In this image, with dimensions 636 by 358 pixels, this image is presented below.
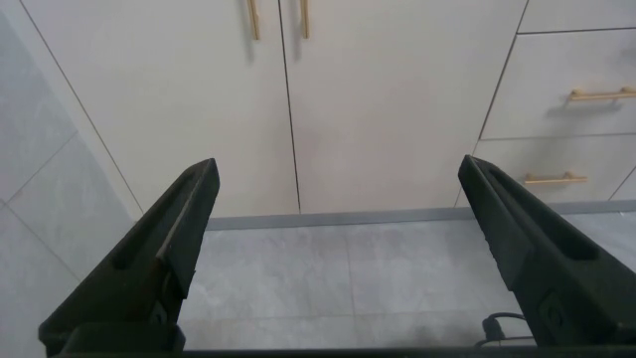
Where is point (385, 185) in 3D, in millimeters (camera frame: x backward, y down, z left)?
(-823, 7, -172)

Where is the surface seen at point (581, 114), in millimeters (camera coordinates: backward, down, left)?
(-712, -150, -590)

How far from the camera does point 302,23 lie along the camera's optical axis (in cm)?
53.4

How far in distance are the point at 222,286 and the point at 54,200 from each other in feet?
1.429

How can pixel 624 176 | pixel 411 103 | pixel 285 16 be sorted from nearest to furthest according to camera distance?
pixel 285 16 < pixel 411 103 < pixel 624 176

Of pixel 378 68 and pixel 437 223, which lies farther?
pixel 437 223

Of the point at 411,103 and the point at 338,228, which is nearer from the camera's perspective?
the point at 411,103

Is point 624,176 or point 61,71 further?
point 624,176

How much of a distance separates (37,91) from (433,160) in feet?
2.630

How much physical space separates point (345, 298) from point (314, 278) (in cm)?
9.8

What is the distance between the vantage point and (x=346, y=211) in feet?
2.906

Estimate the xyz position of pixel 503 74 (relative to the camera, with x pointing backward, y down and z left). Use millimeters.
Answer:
(-628, -212, -364)

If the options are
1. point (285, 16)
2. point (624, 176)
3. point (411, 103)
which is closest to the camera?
point (285, 16)

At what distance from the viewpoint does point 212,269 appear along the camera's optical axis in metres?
0.899

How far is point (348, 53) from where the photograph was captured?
0.583 meters

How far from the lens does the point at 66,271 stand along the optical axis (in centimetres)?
61.4

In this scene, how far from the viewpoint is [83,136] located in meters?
0.663

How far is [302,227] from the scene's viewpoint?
98.8cm

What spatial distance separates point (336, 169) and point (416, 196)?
0.245 metres

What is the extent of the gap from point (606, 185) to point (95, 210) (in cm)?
130.7

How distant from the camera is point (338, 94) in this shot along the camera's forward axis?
639mm

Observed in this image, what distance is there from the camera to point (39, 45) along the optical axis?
53.9cm

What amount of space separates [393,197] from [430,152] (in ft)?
0.528
